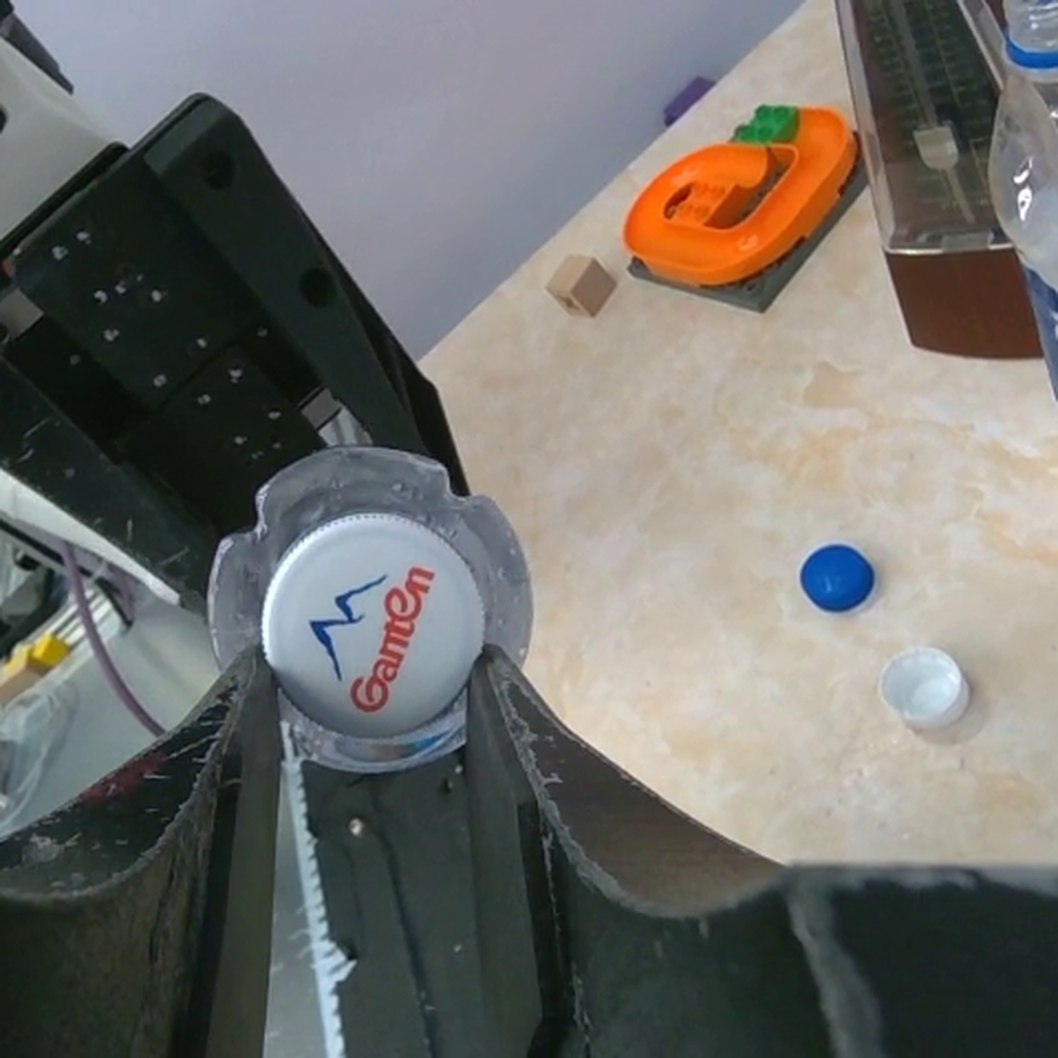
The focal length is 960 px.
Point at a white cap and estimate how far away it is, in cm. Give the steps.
Position in the image: (369, 605)
Edges: (373, 514), (373, 737)
Apparent size = 737 - 514 = 223 px
Actual size ≈ 3.1 cm
Distance from the camera = focal length × actual size / apparent size = 960 × 3.1 / 223 = 13.3 cm
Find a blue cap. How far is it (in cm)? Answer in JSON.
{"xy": [836, 571], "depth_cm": 43.3}
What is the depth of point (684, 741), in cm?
45.7
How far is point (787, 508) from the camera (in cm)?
48.4
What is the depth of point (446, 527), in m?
0.155
